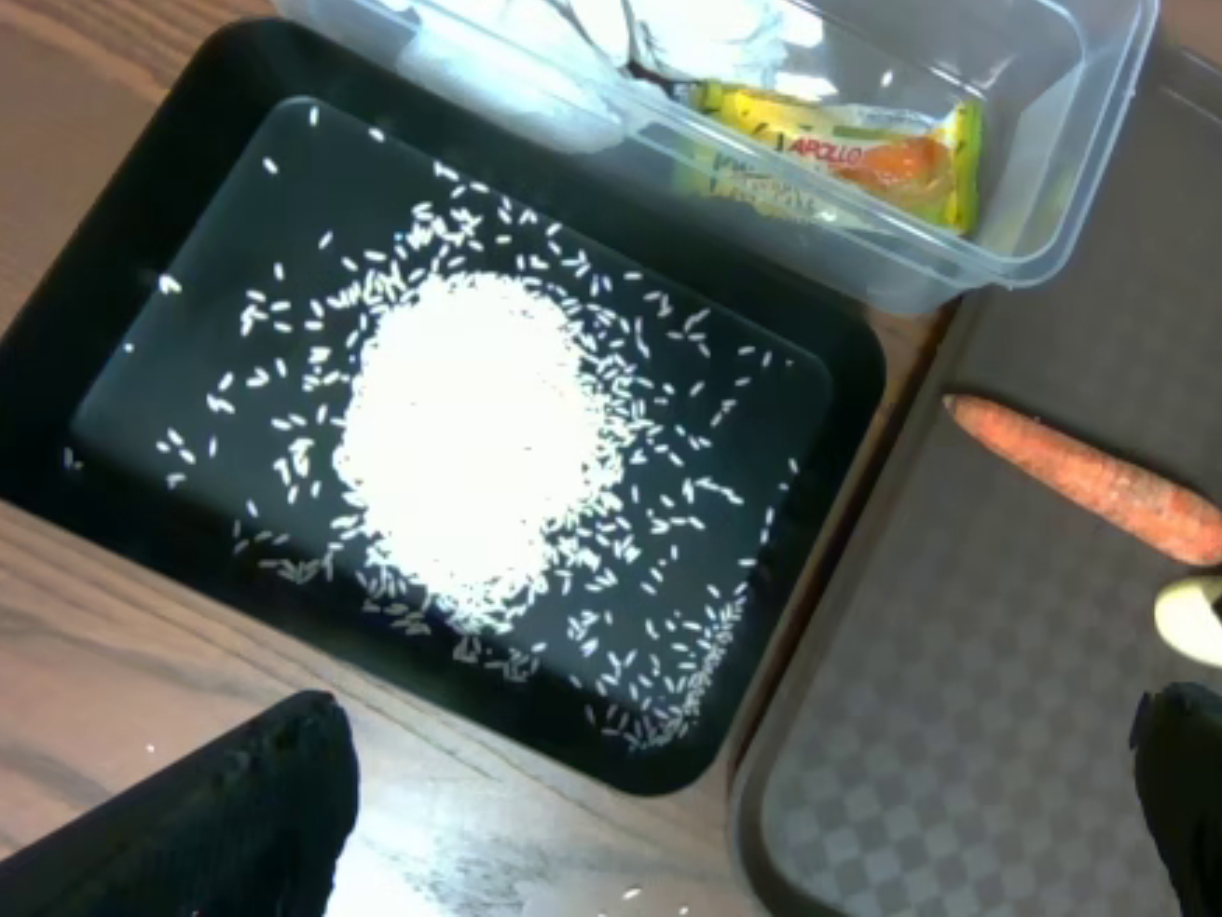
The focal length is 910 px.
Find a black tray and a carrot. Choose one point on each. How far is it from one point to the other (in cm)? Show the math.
Black tray: pixel (295, 149), depth ≈ 35.2 cm
Carrot: pixel (1114, 487), depth ≈ 37.7 cm
Difference across the image ≈ 35.5 cm
Depth difference = 37.7 - 35.2 = 2.5 cm
Distance = √(difference across the image² + depth difference²) = √(35.5² + 2.5²) = 35.6 cm
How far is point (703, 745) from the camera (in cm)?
33.8
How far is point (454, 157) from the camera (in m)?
0.36
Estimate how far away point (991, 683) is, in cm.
36.6
